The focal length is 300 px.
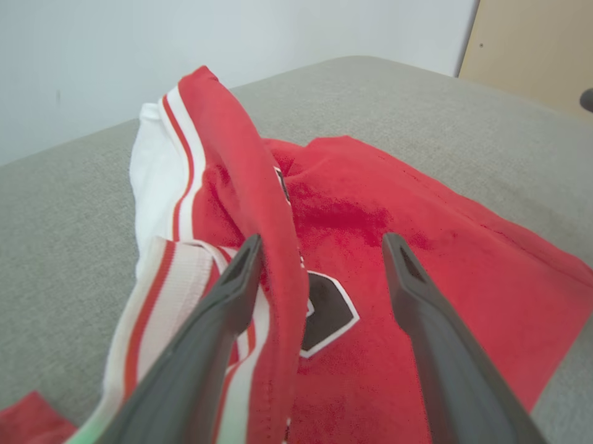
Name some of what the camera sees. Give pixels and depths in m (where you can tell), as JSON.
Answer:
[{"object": "garment", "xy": [450, 246], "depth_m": 0.180}, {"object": "wooden panel", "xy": [574, 49]}]

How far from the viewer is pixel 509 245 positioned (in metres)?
0.187

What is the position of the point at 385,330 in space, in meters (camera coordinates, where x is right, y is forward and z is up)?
(0.044, 0.142, -0.054)

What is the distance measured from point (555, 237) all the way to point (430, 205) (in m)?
0.108

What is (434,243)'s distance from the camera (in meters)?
0.180

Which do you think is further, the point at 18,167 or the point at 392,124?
the point at 392,124

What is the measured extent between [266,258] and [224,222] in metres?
0.052

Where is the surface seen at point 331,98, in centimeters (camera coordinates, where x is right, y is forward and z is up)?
(4.0, 34.2, 14.0)

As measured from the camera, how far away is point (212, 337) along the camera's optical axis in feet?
0.234

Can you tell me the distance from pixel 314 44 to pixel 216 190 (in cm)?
62.8

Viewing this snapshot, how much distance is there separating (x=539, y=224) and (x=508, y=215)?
2.4 cm

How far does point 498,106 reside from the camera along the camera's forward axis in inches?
14.32

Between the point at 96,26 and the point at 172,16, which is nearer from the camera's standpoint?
the point at 96,26

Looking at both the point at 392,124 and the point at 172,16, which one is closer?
the point at 392,124

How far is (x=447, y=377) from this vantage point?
0.190 feet

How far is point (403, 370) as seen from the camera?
130 millimetres

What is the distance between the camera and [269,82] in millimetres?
381

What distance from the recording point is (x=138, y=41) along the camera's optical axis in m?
0.451
